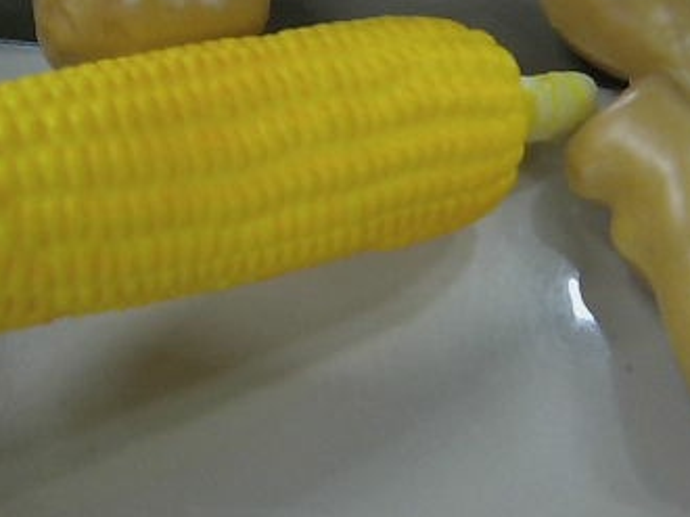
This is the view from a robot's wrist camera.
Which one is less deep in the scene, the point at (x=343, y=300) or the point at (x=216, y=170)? The point at (x=216, y=170) is the nearer one.
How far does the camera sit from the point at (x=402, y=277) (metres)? Depth: 0.233 meters.
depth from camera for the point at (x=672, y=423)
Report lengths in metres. Its depth is about 0.219 meters.
